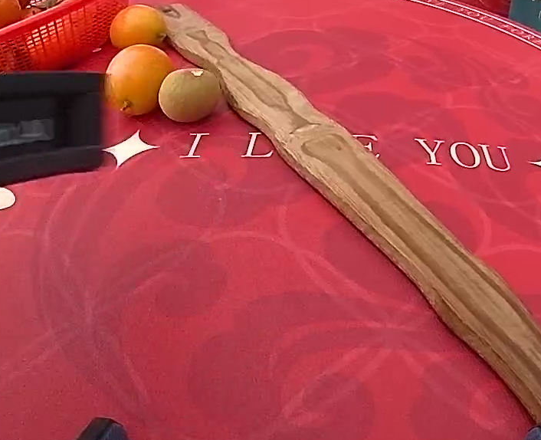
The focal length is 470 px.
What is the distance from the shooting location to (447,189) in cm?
17.0

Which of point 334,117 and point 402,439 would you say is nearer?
point 402,439

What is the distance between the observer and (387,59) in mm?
255

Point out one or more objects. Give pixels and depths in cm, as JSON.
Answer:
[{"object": "long wooden board", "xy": [397, 232], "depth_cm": 14.5}]

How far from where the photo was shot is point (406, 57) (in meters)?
0.257

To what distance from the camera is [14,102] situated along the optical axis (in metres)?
0.078

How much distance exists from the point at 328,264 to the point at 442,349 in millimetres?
45

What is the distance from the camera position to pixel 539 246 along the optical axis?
14.6cm

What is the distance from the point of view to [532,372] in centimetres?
10.6

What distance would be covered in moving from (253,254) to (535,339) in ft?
0.297

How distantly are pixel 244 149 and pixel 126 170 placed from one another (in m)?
0.051

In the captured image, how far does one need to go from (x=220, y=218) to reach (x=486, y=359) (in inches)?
3.94

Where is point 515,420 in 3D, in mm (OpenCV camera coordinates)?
(64, 51, 104)

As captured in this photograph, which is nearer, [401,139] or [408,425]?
[408,425]

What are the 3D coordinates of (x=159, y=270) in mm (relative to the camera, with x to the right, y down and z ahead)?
(-37, 16, 153)

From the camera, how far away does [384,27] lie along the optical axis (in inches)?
11.59

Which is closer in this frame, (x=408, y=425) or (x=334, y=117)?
(x=408, y=425)

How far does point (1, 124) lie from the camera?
0.077 meters
